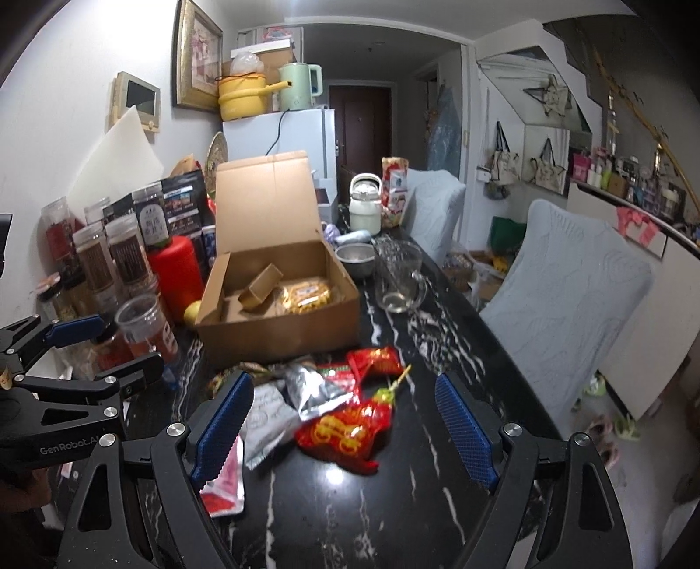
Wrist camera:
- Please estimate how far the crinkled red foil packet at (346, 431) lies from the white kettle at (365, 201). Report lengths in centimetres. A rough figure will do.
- I'd say 66 centimeters.
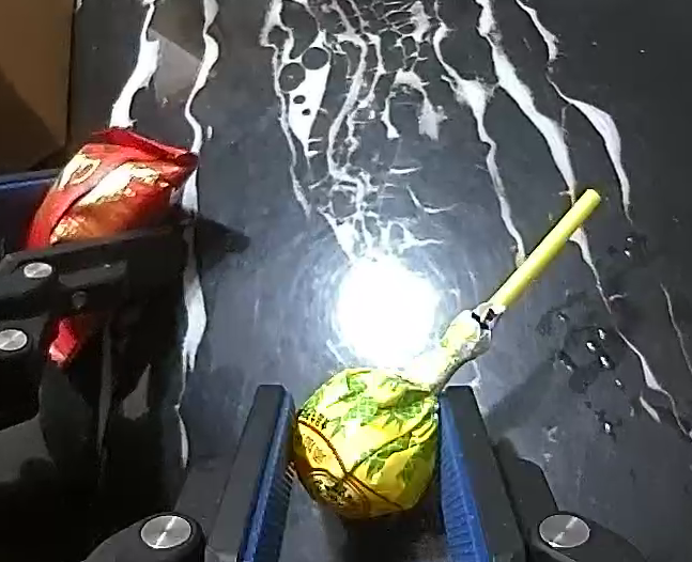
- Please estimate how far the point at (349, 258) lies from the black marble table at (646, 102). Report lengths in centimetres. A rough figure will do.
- I'd say 9 centimeters.
